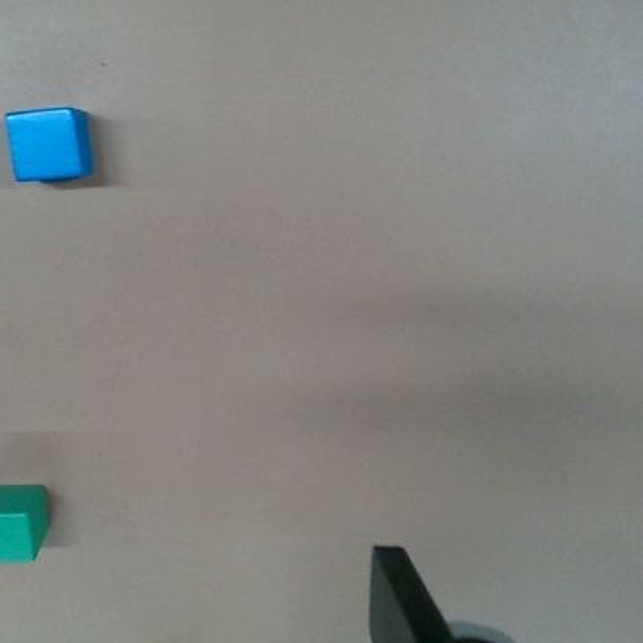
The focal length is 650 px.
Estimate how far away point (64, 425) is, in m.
0.585
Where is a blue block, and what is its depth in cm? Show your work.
Location: (51, 137)
Endpoints: (10, 148), (89, 140)
Size in pixels = √((89 − 10)² + (148 − 140)²) = 79 px
Real size ≈ 5.7 cm
Distance from the camera = focal length × real size / size in pixels = 650 × 5.7 / 79 = 46.9 cm
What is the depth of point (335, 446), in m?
0.595
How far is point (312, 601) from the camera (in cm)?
64.0
